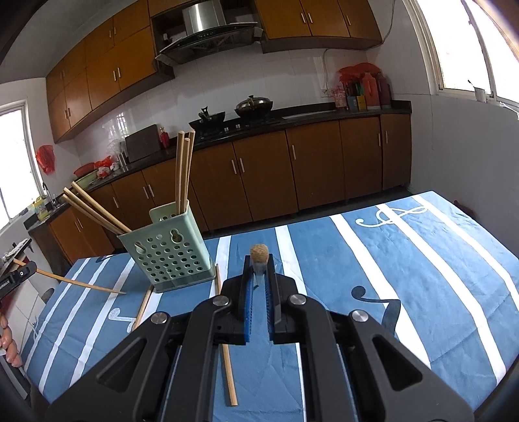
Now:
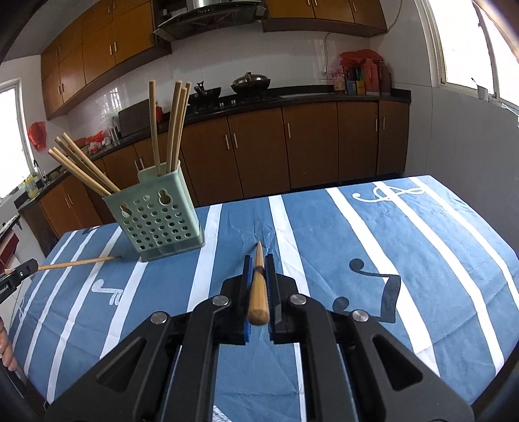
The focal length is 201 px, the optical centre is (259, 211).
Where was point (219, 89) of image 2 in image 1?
[223, 114]
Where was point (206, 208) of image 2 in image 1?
[216, 240]
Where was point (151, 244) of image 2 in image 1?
[165, 277]
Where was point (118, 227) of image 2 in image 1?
[132, 259]
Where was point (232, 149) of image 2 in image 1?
[239, 174]
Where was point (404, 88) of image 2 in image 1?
[404, 99]
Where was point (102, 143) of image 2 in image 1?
[110, 168]
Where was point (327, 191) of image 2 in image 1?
[331, 218]
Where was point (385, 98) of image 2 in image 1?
[386, 112]
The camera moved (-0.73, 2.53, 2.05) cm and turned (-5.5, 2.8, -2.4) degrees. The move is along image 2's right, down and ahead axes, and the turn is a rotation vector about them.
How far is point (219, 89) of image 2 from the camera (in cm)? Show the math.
In image 1: (223, 114)
Lens distortion: too large to triangulate
Depth ~ 136.1 cm
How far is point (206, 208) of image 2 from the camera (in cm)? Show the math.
In image 1: (216, 240)
Lens distortion: small
Corrected for the turn = (216, 240) rotated by (5.5, -2.8, 2.4) degrees = (205, 219)
Shift in y = 219 - 208 = 11 px
Pixels from centre = 219 - 211 = 8 px
Depth = (focal length * move down - pixels from centre * move ahead) / shift = (201 * 2.53 - 8 * 2.05) / 11 = (508.53 - 16.4) / 11 = 492.13 / 11 = 44.7 cm
